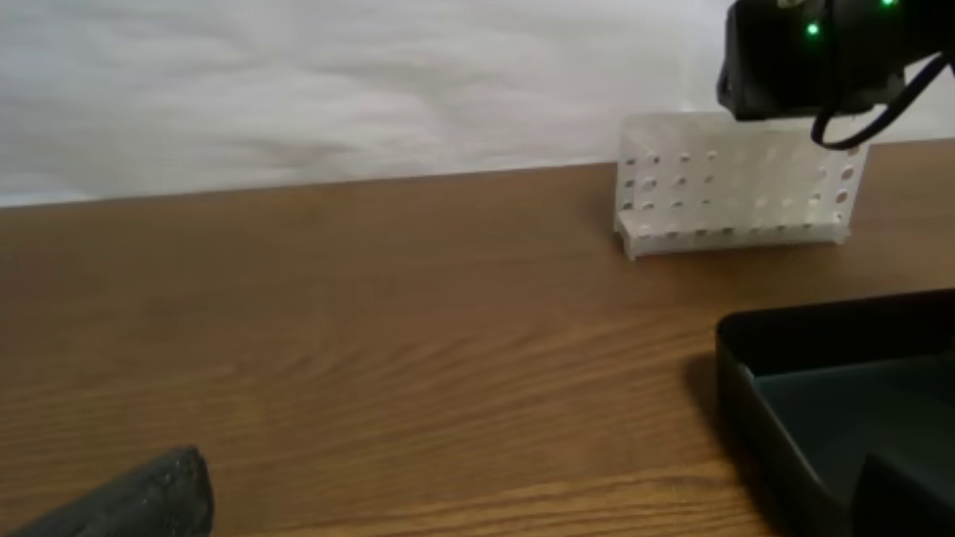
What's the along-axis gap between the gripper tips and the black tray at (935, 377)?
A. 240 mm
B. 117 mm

A

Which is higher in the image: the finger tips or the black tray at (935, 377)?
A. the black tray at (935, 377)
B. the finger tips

A

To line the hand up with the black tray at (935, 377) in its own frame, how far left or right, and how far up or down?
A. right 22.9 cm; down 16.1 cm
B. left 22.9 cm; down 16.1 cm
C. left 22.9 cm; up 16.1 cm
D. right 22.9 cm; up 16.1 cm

A

